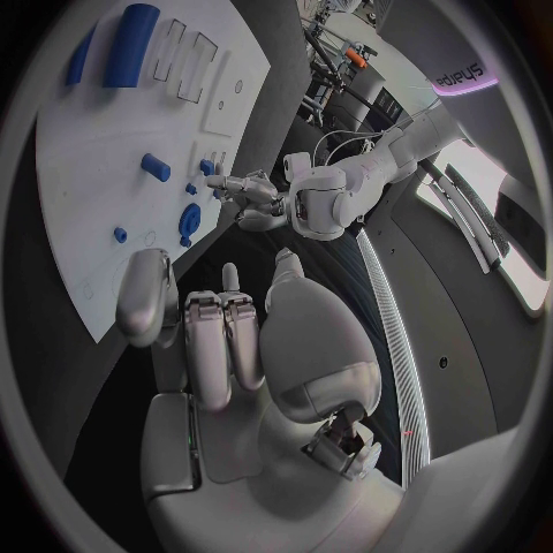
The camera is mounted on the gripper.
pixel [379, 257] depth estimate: 239 centimetres
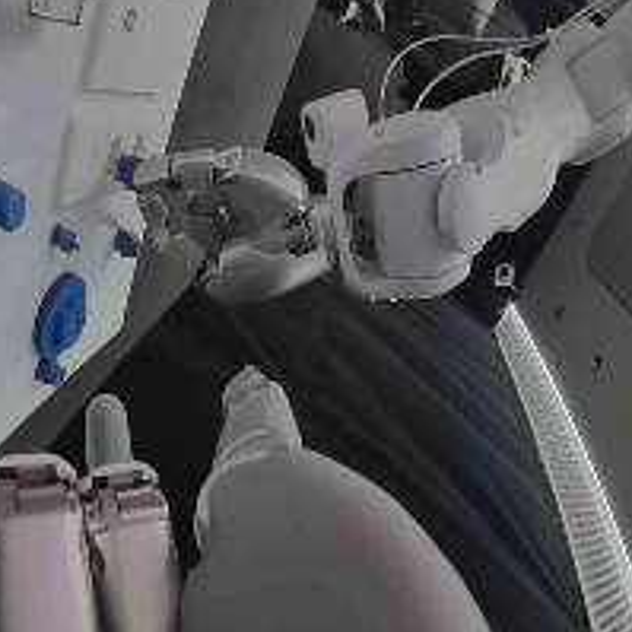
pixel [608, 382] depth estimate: 225 centimetres
